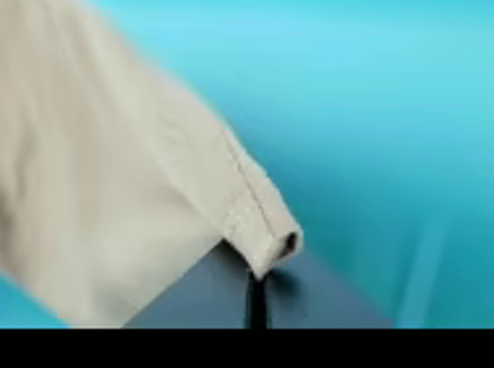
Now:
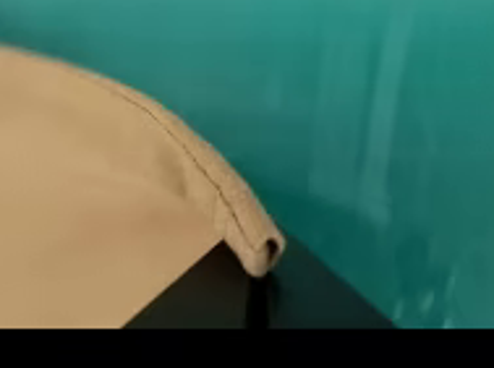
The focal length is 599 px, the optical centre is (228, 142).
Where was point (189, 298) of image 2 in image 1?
on the gripper
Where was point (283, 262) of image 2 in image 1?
on the gripper
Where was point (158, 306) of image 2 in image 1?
on the gripper
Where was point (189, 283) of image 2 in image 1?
on the gripper
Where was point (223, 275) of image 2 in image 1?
on the gripper
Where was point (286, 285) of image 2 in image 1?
on the gripper
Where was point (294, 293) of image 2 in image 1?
on the gripper
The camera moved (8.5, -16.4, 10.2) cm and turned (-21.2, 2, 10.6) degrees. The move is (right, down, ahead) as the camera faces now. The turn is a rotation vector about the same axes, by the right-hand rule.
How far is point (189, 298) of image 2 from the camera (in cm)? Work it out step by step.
Match in image 1: it moves with the camera, so can't triangulate
Estimated depth: about 11.6 cm
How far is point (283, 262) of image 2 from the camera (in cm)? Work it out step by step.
Match in image 1: it moves with the camera, so can't triangulate
Estimated depth: about 13.5 cm
